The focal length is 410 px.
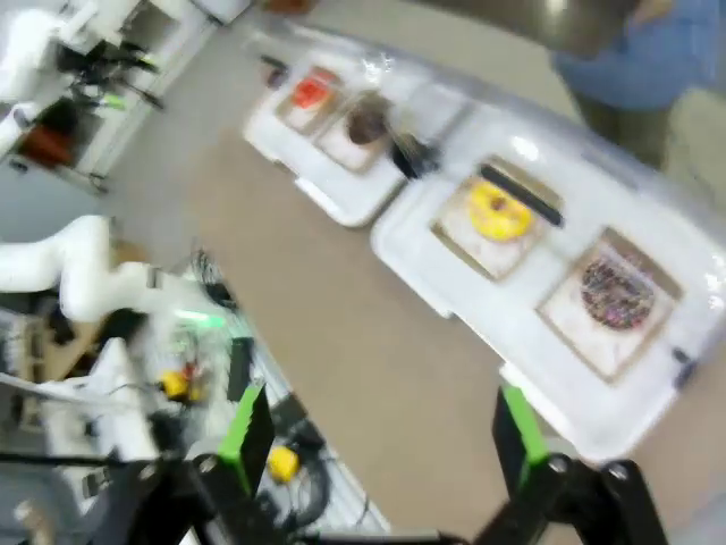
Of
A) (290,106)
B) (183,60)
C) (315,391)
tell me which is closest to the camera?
(315,391)

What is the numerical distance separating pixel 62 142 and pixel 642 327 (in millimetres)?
4244

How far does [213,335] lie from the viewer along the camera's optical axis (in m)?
0.967

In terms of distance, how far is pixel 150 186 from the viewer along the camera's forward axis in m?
2.883

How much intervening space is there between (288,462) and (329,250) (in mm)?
418

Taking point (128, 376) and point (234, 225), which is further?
point (128, 376)

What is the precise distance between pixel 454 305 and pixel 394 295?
97mm

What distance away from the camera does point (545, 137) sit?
540 millimetres

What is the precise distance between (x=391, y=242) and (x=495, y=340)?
0.213 m

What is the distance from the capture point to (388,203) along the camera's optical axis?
0.650 meters

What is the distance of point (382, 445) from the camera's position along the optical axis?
541mm

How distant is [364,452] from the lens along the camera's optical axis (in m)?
0.551

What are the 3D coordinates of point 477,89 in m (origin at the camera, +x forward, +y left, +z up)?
(0.613, -0.178, 0.317)

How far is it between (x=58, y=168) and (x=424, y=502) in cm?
430.3

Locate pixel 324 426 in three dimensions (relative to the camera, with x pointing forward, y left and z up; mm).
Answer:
(596, 67, -219)

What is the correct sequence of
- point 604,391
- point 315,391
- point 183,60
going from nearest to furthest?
point 604,391, point 315,391, point 183,60

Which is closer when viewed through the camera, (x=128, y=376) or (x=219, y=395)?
(x=219, y=395)

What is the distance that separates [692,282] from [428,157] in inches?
16.03

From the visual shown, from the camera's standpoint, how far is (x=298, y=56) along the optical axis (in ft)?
2.652

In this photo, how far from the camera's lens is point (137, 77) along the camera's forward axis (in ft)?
10.240

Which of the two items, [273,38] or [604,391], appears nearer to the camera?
[604,391]

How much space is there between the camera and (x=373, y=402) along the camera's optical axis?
0.569 m

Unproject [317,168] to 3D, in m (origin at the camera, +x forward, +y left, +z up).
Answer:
(0.750, 0.097, 0.212)
